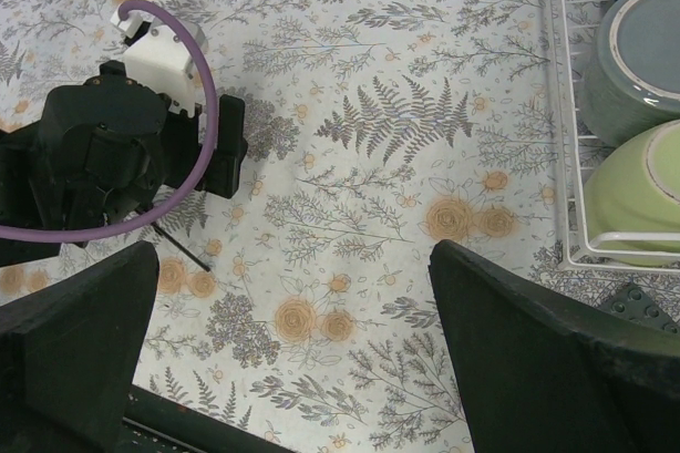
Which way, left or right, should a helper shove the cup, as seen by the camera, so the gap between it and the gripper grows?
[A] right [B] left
[A] right
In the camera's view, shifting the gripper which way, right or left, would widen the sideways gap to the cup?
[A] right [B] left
[B] left
